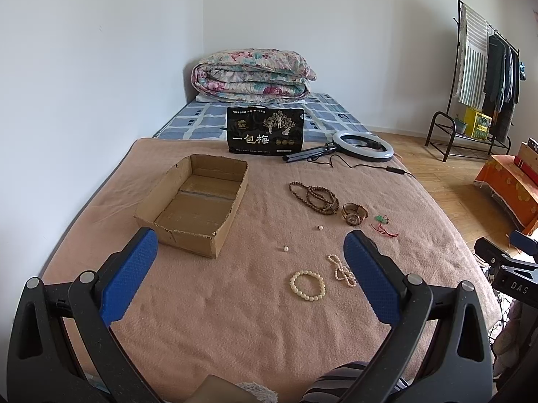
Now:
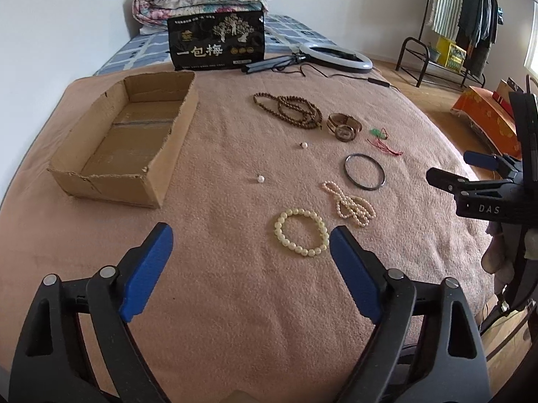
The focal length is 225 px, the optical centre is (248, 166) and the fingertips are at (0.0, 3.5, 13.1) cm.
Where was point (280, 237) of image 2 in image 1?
[292, 287]
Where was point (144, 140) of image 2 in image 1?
[206, 209]
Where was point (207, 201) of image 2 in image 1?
[248, 259]
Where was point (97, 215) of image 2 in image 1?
[168, 255]
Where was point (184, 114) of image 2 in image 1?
[239, 197]
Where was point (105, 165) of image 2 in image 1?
[175, 222]
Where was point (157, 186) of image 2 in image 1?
[217, 245]
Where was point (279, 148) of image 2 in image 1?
[302, 228]
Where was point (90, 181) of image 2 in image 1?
[171, 233]
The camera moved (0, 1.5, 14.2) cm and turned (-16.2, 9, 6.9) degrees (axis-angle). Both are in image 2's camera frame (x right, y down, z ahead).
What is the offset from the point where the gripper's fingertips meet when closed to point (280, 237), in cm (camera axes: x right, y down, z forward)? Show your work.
Same point in image 1: (292, 287)
Lens distortion: too large to triangulate
Depth ≈ 22.9 cm
Right of the camera ≈ 3.3 cm
Down from the camera ≈ 7.5 cm
Offset = (right, down, depth) - fingertips = (3.3, 7.5, 22.9) - (0.0, 3.5, 13.1) = (3.3, 4.0, 9.8) cm
If I closed now, would that point be between the fingertips? no
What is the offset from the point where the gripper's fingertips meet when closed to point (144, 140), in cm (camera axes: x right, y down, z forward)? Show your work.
Same point in image 1: (206, 209)
Lens distortion: too large to triangulate
Depth ≈ 32.9 cm
Right of the camera ≈ -16.5 cm
Down from the camera ≈ -4.2 cm
Offset = (right, down, depth) - fingertips = (-16.5, -4.2, 32.9) - (0.0, 3.5, 13.1) = (-16.5, -7.7, 19.8) cm
If I closed now, would that point be between the fingertips? no
